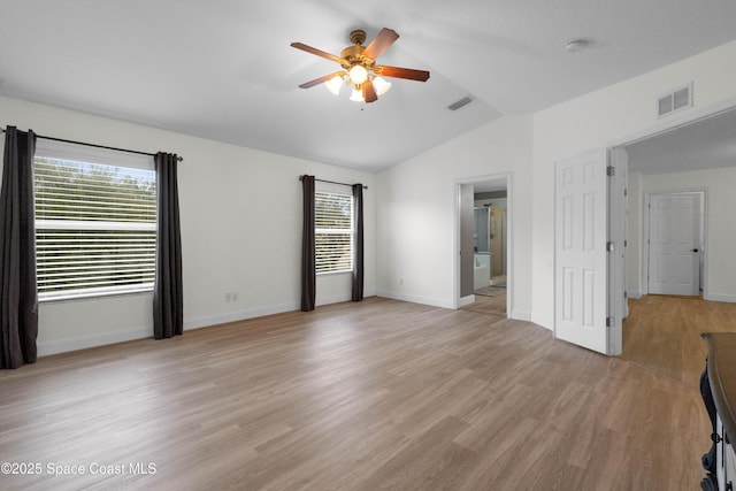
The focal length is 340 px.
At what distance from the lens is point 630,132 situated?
10.6 feet

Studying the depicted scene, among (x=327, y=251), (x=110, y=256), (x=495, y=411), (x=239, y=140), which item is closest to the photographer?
(x=495, y=411)

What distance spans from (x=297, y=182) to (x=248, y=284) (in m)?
1.83

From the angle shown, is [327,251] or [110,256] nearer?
[110,256]

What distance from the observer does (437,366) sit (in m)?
3.19

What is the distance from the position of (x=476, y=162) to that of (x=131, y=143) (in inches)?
186

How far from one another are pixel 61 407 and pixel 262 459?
1.73 meters

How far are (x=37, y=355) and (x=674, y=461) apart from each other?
5.21 m

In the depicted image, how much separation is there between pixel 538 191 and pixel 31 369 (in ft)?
19.3

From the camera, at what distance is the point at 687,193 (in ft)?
21.9

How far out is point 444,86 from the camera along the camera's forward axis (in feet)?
13.0

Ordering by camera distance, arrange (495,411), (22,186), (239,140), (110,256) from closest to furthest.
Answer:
(495,411) < (22,186) < (110,256) < (239,140)

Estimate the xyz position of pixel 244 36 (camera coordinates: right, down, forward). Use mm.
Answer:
(-1042, -1763, 2855)

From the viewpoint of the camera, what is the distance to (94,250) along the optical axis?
3.80 m

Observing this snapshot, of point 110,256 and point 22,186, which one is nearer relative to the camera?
point 22,186

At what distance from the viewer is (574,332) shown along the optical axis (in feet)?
12.4

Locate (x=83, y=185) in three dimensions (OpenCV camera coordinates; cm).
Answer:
(-312, -66, 371)

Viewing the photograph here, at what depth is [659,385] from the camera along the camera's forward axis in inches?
108

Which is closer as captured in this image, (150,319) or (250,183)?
(150,319)

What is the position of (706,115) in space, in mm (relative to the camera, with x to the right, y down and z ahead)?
(2592, -995, 2594)

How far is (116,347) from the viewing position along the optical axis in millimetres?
3748

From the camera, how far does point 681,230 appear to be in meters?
6.77

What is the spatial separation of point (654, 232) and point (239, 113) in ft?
26.6
